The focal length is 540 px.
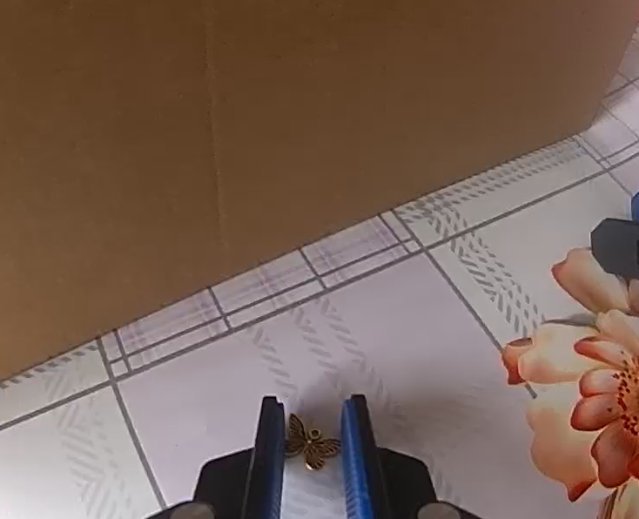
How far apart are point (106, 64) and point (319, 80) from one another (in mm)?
47

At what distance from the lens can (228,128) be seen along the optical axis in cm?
10.7

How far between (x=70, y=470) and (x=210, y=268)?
0.065 m

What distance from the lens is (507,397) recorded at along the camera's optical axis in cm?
13.6

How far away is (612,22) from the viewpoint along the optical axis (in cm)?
15.3

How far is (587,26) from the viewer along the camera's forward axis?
147 millimetres

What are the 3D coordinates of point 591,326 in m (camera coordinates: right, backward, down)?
(0.085, -0.152, 0.020)

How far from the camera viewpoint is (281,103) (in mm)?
109

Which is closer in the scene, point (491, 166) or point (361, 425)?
point (361, 425)

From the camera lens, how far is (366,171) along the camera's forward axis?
0.147 m

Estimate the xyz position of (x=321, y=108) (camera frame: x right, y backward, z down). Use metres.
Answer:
(0.001, -0.117, -0.034)

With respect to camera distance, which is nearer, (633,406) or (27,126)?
(27,126)

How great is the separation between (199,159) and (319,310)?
0.058 meters

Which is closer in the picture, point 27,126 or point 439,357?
point 27,126

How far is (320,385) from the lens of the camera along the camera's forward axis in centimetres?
13.5

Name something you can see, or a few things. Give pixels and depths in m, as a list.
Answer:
- small bronze butterfly-shaped metal charm (311, 441): 0.125 m

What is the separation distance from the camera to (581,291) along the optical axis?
159mm
